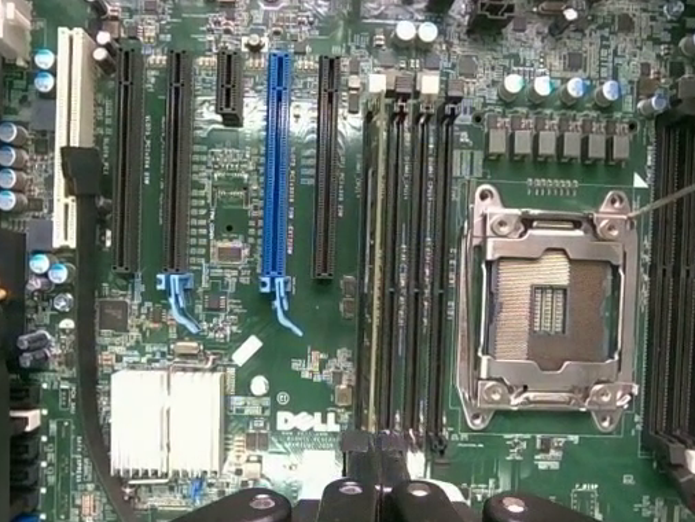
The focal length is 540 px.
- range to the CPU socket at (548, 307): 23.0 centimetres
- estimated depth of the spot at (346, 243): 22.7 centimetres
- distance from the CPU socket at (548, 307) to the spot at (617, 81): 9.7 centimetres
- real distance the spot at (84, 368) to the spot at (285, 67): 14.6 centimetres
- the spot at (84, 368) range from camera: 21.3 centimetres
